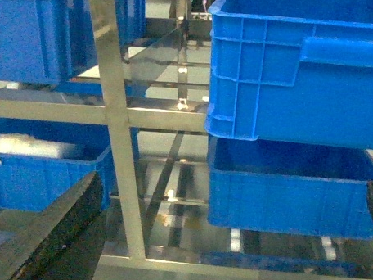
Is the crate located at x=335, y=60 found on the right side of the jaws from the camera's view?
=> Yes.
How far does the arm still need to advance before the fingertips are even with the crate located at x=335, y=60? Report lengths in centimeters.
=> Estimated 27.2 cm.
